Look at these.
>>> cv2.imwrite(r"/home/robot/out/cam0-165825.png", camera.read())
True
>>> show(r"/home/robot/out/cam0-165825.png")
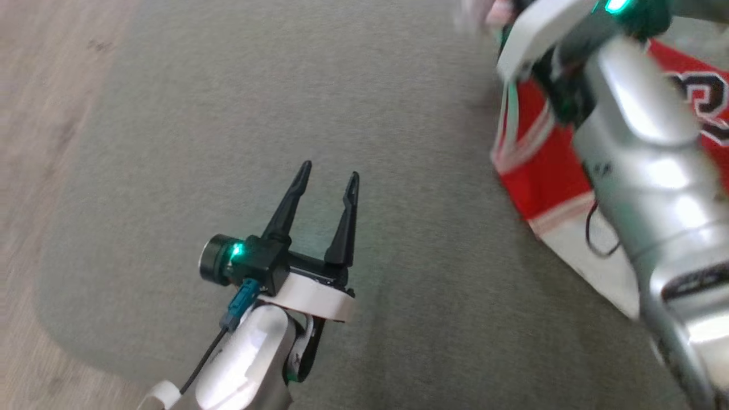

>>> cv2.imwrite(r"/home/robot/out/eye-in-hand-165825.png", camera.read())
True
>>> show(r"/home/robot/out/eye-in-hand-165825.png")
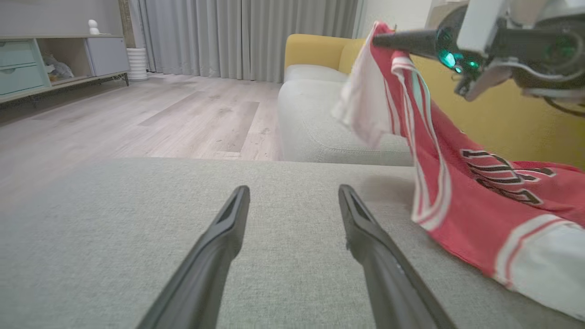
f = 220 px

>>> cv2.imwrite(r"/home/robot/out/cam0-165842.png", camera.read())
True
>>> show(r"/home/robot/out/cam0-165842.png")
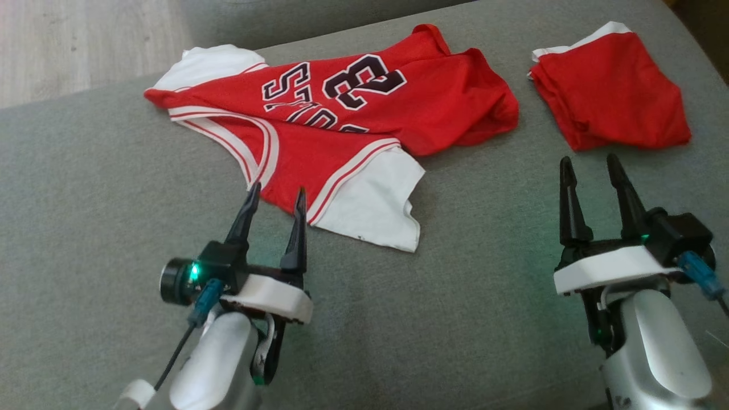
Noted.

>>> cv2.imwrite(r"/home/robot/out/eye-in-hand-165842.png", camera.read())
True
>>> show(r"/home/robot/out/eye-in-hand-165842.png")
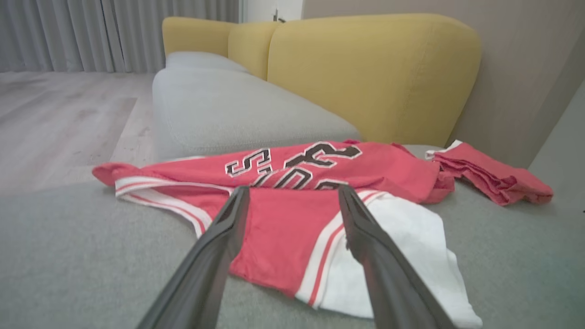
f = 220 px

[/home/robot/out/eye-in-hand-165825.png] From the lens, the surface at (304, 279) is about eighteen centimetres away.
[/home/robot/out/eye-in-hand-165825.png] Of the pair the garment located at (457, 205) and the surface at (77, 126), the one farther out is the surface at (77, 126).
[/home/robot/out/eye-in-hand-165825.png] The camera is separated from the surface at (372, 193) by thirty-one centimetres.
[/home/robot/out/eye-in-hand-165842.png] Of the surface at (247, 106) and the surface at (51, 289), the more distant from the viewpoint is the surface at (247, 106).
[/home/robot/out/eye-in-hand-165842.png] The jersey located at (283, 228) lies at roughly twenty centimetres from the camera.
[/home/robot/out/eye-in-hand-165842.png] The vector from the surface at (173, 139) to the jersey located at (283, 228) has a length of forty-two centimetres.
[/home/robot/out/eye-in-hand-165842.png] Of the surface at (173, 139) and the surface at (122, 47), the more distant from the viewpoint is the surface at (122, 47).
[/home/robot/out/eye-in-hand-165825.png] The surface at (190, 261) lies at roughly seven centimetres from the camera.
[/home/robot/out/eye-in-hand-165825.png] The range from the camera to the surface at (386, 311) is six centimetres.
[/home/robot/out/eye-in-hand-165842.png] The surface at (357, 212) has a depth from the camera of nine centimetres.
